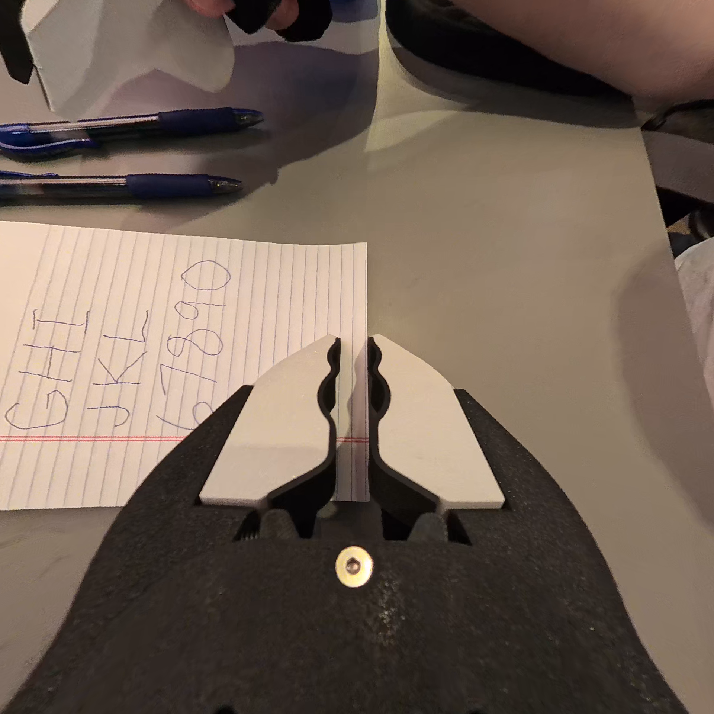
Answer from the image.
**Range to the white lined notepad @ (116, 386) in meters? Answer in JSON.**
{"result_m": 0.135}

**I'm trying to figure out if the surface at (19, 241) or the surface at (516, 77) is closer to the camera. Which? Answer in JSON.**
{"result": "surface at (19, 241)"}

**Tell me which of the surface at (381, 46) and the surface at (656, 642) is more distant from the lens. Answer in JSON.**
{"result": "surface at (381, 46)"}

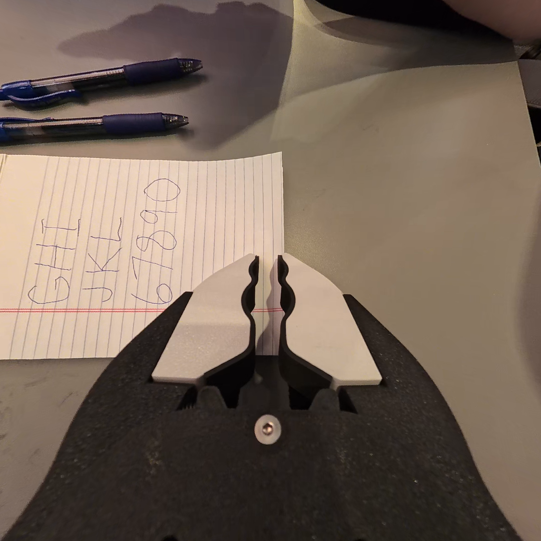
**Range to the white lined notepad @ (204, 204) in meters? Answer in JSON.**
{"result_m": 0.154}

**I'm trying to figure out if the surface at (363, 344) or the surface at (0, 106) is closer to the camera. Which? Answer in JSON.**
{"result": "surface at (363, 344)"}

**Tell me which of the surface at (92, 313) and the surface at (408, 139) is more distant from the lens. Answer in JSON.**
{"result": "surface at (408, 139)"}

